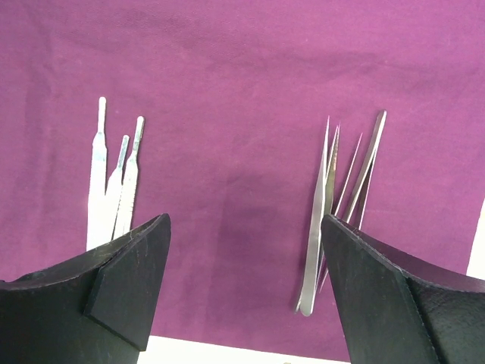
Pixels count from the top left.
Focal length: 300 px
<question>Follow the gripper's pointing line: does it get within 0.34 in of the cloth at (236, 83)? Return a boolean.</question>
<answer>false</answer>
<question>Follow the gripper's pointing line: does it get within 2 in of the thin silver instrument at (129, 191)? Return a boolean.</question>
<answer>false</answer>
<question>How far is the cloth from where the picture was taken? Use a full sentence.</question>
<answer>In this image, the depth of the cloth is roughly 7.7 in.</answer>
<question>Would moving the gripper 0.73 in in its pointing direction leave it still before the thin silver instrument at (129, 191)? Return a boolean.</question>
<answer>true</answer>
